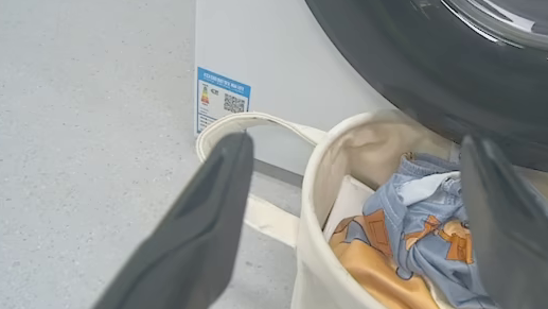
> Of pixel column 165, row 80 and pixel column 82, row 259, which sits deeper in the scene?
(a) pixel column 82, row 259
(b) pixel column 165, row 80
b
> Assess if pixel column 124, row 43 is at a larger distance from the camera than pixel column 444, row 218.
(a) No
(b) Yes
b
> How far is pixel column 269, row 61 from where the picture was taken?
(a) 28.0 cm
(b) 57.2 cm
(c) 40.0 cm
b
